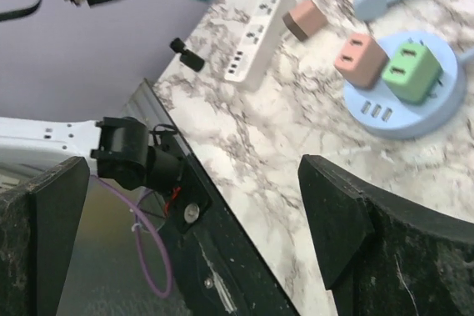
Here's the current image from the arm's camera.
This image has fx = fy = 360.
Input: Relative to the green cube @ [412, 69], is the gripper on the right?
a. Yes
b. No
Output: b
Input: Which side should the brown cube @ [305, 19] be moved toward, right or left in this photo, to come in line with the gripper?
a. left
b. right
Output: a
Input: Is the brown cube @ [305, 19] closer to the camera than the green cube @ [412, 69]? Pick closer if so, farther if not.
a. closer
b. farther
Output: b
Input: Considering only the image's vertical axis, to reach the brown cube @ [305, 19], which way does the green cube @ [412, 69] need to move?
a. down
b. up
Output: b
